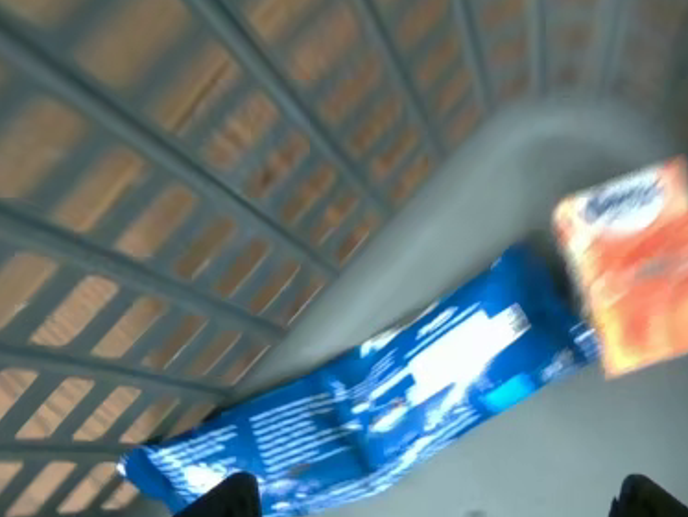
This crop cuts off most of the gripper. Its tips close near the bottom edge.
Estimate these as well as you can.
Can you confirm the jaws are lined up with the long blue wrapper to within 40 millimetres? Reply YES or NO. NO
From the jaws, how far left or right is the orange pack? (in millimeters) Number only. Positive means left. -84
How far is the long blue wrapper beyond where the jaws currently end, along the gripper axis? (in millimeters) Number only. 136
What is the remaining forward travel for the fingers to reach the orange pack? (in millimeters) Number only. 140
